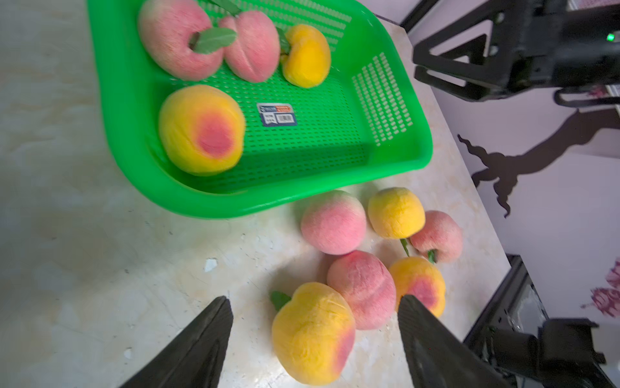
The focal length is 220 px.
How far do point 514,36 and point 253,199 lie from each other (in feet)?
0.748

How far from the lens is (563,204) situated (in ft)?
1.731

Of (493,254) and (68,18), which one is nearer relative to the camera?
(68,18)

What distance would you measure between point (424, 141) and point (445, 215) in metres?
0.121

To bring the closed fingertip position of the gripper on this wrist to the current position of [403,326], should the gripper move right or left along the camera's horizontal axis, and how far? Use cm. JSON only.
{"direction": "right", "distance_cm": 3.9}

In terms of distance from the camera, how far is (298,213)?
28.3 centimetres

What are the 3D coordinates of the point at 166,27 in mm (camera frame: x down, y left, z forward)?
(-134, 130, 194)

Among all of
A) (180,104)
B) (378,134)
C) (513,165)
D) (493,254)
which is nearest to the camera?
(180,104)

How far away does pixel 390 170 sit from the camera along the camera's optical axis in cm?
25.2

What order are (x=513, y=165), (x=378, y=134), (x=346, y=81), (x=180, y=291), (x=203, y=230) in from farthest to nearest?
(x=513, y=165) → (x=346, y=81) → (x=378, y=134) → (x=203, y=230) → (x=180, y=291)

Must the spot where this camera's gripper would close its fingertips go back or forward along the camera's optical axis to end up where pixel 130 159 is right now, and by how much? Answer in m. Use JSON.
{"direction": "forward", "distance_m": 0.032}

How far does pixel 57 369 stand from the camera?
0.491ft

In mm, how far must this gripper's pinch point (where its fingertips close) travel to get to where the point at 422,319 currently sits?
44

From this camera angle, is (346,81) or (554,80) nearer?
(554,80)

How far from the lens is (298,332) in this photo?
0.183 metres

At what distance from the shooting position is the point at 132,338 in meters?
0.172

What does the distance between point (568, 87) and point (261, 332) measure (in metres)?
0.354

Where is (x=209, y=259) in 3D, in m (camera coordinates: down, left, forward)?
(0.067, 0.102, 0.216)

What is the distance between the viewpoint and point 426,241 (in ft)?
1.117

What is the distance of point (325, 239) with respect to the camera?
0.778 feet

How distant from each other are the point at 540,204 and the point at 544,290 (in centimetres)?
22.2

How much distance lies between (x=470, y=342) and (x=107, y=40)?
58.2cm

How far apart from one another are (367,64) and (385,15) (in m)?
0.421

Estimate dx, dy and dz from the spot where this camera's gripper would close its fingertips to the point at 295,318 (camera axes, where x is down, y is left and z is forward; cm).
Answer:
(5.8, 1.4, 9.5)

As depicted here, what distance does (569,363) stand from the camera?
289mm

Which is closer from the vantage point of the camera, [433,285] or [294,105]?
[433,285]

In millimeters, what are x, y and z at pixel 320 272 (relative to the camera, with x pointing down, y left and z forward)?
(101, -11, 274)
